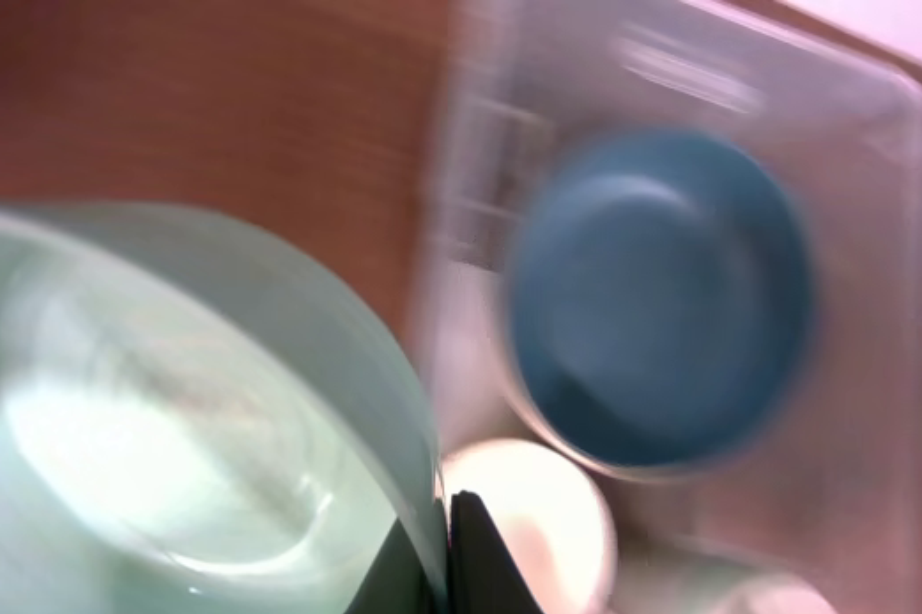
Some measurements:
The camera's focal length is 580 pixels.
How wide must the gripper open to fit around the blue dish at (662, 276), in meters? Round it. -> 0.19 m
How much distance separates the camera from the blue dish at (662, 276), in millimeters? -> 387 mm
